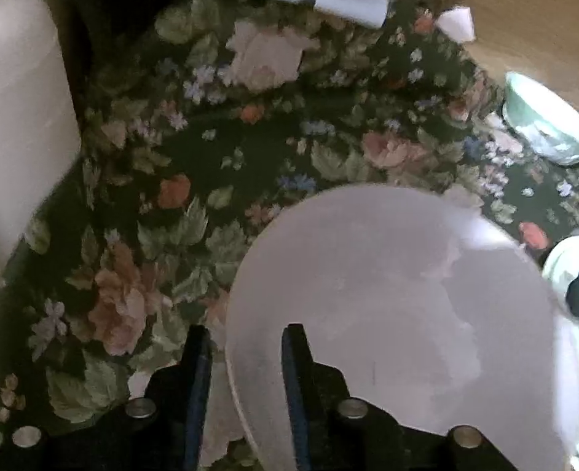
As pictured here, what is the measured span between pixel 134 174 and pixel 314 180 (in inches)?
4.53

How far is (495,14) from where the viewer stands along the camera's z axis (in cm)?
33.3

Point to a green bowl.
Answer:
[544, 115]

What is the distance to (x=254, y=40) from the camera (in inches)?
8.72

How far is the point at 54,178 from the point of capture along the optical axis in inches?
5.11

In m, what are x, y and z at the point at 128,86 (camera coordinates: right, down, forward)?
(-0.107, -0.102, 0.223)

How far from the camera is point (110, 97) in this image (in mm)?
221

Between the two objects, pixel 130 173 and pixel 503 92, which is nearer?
pixel 130 173

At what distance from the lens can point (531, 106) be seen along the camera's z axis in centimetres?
31.5

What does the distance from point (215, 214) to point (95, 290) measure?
80mm

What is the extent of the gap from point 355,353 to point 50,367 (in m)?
0.132

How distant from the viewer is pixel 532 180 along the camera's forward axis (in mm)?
305

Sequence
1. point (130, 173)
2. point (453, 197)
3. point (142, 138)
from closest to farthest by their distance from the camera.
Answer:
point (130, 173), point (142, 138), point (453, 197)

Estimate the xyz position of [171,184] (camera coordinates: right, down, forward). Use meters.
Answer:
(-0.073, -0.032, 0.226)

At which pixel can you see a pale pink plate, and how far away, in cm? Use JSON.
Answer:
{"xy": [402, 337], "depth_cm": 16.0}

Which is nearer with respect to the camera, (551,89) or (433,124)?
(433,124)

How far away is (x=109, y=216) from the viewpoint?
0.189 m

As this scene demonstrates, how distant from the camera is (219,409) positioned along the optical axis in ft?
0.478

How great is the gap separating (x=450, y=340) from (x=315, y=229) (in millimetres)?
84
